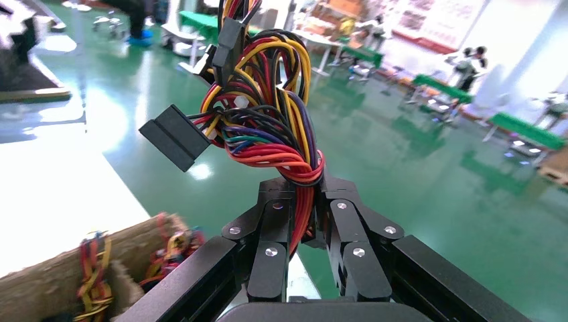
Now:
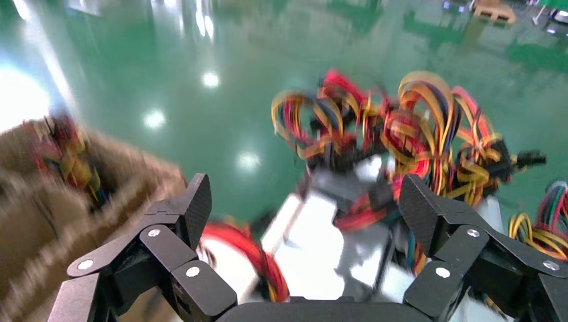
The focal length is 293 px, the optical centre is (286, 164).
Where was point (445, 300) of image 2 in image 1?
on the gripper
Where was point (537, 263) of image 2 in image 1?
on the gripper
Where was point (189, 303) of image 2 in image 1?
on the gripper
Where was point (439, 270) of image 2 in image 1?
on the gripper
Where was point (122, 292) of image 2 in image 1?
on the gripper
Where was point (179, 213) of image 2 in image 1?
on the gripper
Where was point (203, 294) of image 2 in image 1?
on the gripper
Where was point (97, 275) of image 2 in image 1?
on the gripper
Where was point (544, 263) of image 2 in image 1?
on the gripper
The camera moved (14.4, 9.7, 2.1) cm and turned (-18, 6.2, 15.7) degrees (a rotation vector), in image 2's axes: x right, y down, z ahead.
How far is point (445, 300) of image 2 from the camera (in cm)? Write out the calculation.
Match in image 1: it moves with the camera, so can't triangulate
Depth: about 6.8 cm
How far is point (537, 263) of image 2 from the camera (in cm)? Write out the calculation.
Match in image 1: it moves with the camera, so can't triangulate
Depth: about 8.4 cm
